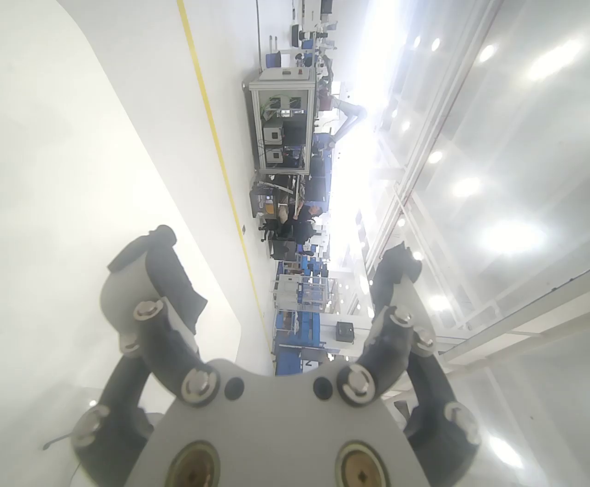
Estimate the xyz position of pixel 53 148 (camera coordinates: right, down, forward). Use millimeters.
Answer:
(-267, -108, 238)

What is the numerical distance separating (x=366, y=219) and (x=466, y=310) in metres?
3.527

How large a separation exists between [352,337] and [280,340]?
1.897m

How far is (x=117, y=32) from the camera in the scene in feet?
3.131

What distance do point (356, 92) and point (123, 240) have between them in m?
7.466

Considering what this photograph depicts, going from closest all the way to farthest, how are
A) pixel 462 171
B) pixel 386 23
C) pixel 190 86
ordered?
pixel 190 86 → pixel 462 171 → pixel 386 23

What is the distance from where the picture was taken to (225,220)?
2332mm

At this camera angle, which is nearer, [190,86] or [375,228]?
[190,86]

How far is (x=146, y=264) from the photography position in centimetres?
8.9

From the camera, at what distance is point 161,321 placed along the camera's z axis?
0.249ft

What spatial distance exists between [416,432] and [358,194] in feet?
22.850

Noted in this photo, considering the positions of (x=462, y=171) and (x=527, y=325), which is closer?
(x=527, y=325)

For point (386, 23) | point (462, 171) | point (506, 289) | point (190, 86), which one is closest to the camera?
point (190, 86)

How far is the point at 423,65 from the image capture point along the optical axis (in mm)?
5121

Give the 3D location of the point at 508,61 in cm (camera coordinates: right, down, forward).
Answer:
(367.7, -294.7, 335.9)

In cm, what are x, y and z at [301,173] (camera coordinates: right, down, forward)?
(29.0, -110.3, 331.1)

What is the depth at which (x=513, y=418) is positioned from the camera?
327.0 centimetres

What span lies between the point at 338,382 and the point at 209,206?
2043 millimetres

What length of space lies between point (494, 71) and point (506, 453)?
6.247 meters

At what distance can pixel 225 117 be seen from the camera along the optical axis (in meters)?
2.110

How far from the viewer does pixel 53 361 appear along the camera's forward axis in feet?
0.765

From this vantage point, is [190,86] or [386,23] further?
[386,23]

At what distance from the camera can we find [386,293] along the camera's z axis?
0.096 meters
